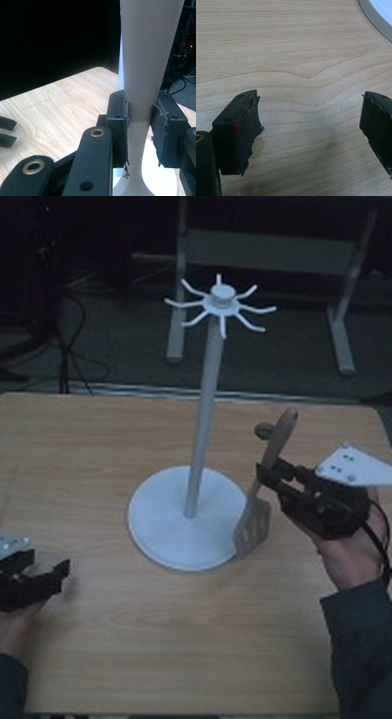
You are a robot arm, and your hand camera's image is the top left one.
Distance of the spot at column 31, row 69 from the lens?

roughly 1410 mm

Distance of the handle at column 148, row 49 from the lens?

roughly 66 mm

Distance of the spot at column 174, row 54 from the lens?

roughly 1709 mm

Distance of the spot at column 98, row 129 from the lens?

roughly 74 mm

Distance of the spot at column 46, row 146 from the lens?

roughly 396 mm

